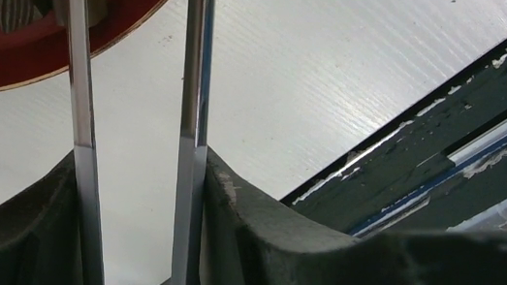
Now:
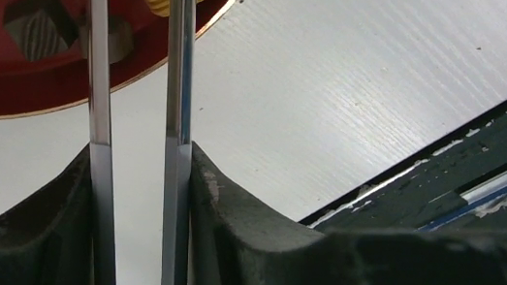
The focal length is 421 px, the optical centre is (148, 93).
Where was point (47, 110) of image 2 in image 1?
[25, 82]
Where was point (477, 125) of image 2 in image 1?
[458, 82]
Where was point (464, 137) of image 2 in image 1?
[446, 95]
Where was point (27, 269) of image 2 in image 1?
on the gripper
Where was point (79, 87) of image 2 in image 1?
[56, 57]
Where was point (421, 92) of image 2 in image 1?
[400, 50]
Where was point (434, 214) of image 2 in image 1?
[423, 178]
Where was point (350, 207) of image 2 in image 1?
[339, 176]
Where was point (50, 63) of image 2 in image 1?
[28, 37]
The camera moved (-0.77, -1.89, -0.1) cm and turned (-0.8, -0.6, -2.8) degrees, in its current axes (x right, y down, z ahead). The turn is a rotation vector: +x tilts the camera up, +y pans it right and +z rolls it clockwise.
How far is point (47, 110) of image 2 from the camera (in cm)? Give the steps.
Match in image 1: (25, 82)
Lens distortion: small
Corrected for the turn = (25, 82) rotated by (0.8, 0.6, 2.8) degrees = (31, 70)
Parallax in y = 70 - 110 = -40 px
Pixels from centre = 70 - 93 = -23 px
Depth = (focal length × move down - pixels from centre × move ahead) / parallax = (421 × (-1.89) - (-23) × (-0.1)) / (-40) = (-795.69 - 2.3) / (-40) = -797.99 / (-40) = 19.9 cm
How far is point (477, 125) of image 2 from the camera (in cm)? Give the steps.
Match in image 1: (458, 82)
Lens distortion: small
Corrected for the turn = (458, 82) rotated by (0.8, 0.6, 2.8) degrees = (465, 91)
Parallax in y = 91 - 125 = -34 px
Pixels from centre = 91 - 93 = -2 px
Depth = (focal length × move down - pixels from centre × move ahead) / parallax = (421 × (-1.89) - (-2) × (-0.1)) / (-34) = (-795.69 - 0.2) / (-34) = -795.89 / (-34) = 23.4 cm
